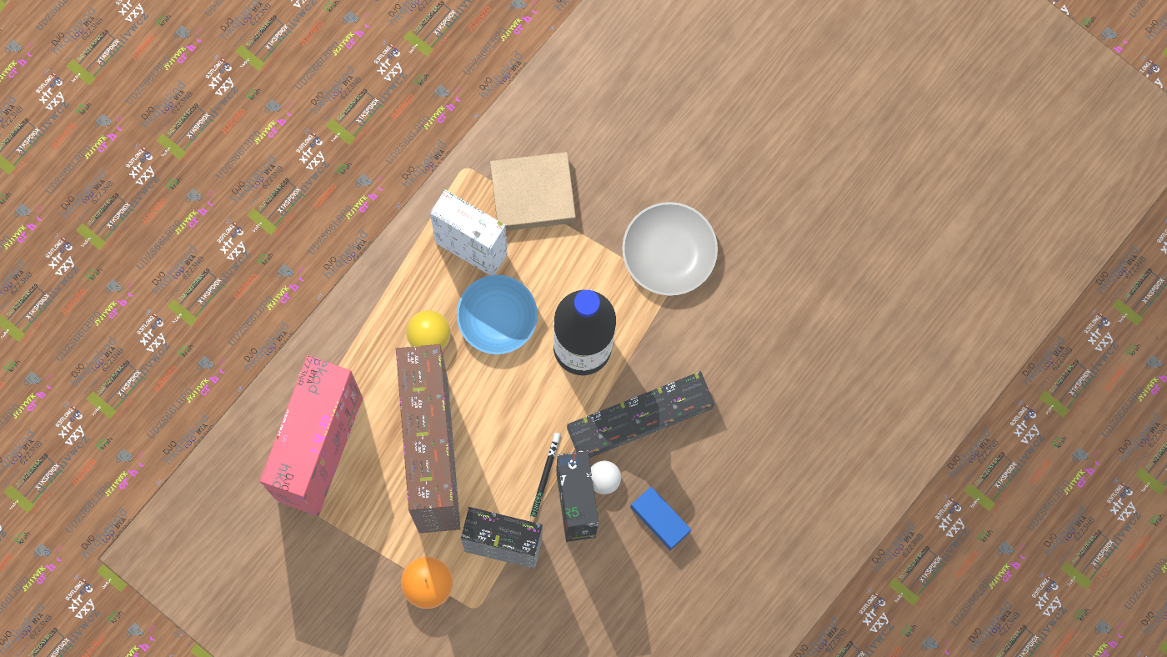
* **the bowl at [669, 248] camera distance (m):** 3.3
* **measured depth of point [416, 32] (m):** 4.1
* **the block at [660, 518] depth from viewpoint (m):** 3.2
* **the ball at [605, 477] depth (from camera) (m):** 3.2
* **sensor-to-point [424, 483] distance (m):** 3.0
* **nearer item, point [1075, 319] vs point [528, 167]:** point [528, 167]
